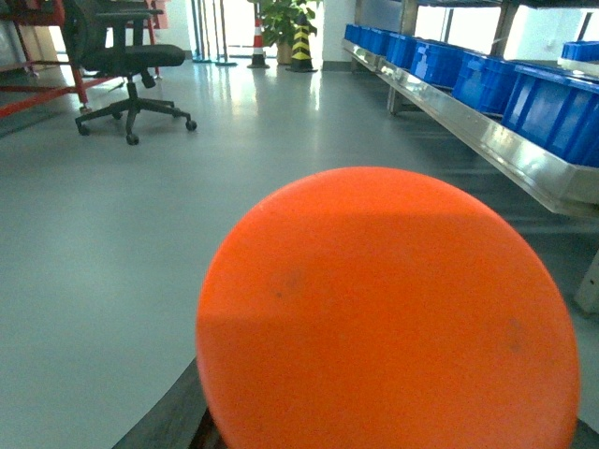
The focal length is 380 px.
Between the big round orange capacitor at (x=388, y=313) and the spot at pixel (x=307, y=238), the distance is 21 mm.
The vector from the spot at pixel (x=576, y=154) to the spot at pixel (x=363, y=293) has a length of 962 mm.
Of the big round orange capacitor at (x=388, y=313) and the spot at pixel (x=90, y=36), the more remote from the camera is the spot at pixel (x=90, y=36).
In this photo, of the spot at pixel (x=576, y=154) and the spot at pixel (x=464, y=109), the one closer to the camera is the spot at pixel (x=576, y=154).
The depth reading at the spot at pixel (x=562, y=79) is 830 mm.
